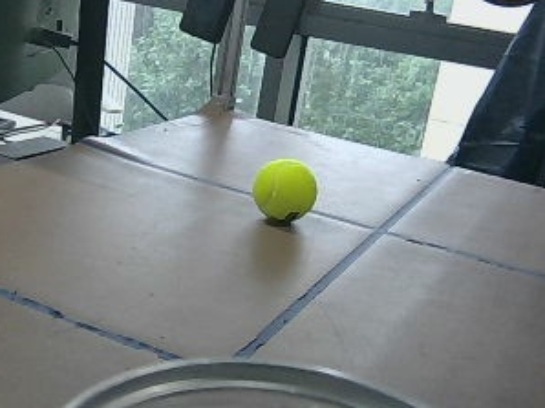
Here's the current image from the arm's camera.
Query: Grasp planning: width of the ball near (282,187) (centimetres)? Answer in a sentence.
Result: The breadth of the ball near (282,187) is about 6.7 cm.
